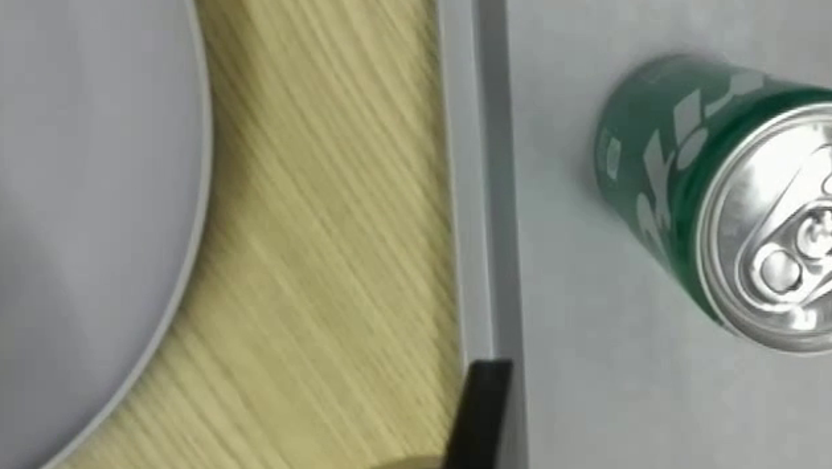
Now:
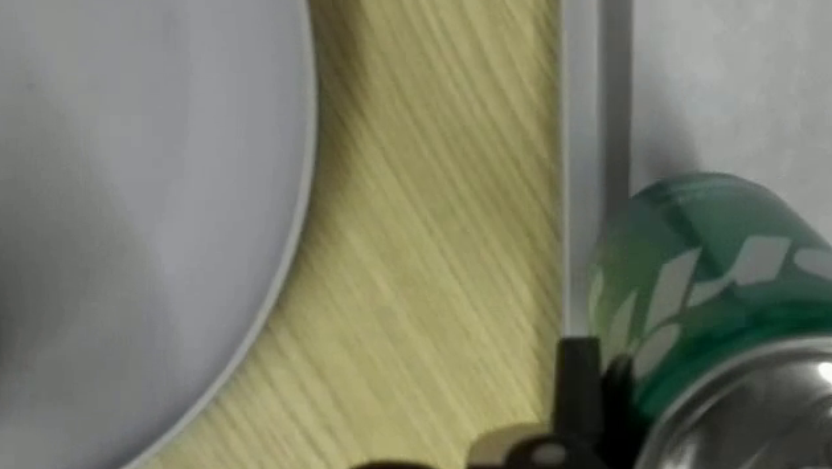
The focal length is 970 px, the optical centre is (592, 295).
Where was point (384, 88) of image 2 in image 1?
[276, 97]
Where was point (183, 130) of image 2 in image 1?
[82, 143]
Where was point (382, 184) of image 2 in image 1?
[280, 189]
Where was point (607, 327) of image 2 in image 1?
moved
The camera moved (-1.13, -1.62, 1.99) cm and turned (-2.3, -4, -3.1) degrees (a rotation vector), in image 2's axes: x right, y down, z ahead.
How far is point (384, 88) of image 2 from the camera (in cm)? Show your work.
Same point in image 1: (276, 97)
Lens distortion: small
With the camera's turn undone = (276, 97) rotated by (2.3, 4, 3.1) degrees = (359, 46)
Shift in y = 46 - 88 = -42 px
Pixels from centre = 46 - 295 = -249 px
Depth = (focal length * move down - pixels from centre * move ahead) / shift = (970 * (-1.62) - (-249) * 1.99) / (-42) = (-1571.4 - (-495.51)) / (-42) = -1075.89 / (-42) = 25.6 cm
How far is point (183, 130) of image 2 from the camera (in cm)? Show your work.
Same point in image 1: (82, 143)
Lens distortion: small
With the camera's turn undone = (82, 143) rotated by (2.3, 4, 3.1) degrees = (172, 84)
Shift in y = 84 - 130 = -46 px
Pixels from centre = 84 - 295 = -211 px
Depth = (focal length * move down - pixels from centre * move ahead) / shift = (970 * (-1.62) - (-211) * 1.99) / (-46) = (-1571.4 - (-419.89)) / (-46) = -1151.51 / (-46) = 25.0 cm
